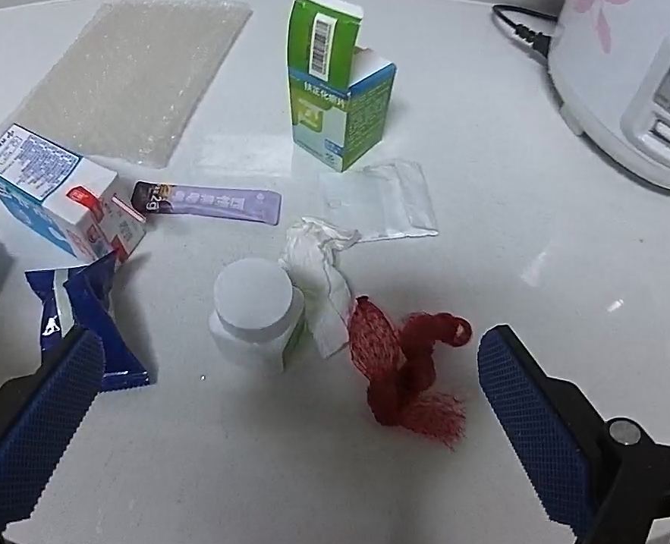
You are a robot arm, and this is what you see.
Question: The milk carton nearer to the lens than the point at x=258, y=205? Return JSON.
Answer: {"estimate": true}

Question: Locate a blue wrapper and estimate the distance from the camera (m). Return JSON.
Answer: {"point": [91, 308], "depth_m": 0.229}

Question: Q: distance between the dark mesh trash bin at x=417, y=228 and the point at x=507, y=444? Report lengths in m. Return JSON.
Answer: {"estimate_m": null}

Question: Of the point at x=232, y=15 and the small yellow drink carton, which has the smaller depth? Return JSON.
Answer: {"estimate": null}

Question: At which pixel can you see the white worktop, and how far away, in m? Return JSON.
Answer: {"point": [550, 240], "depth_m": 0.315}

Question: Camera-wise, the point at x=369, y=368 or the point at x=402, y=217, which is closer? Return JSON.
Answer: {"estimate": "point at x=369, y=368"}

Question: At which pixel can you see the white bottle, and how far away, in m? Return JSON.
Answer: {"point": [254, 319], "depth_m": 0.205}

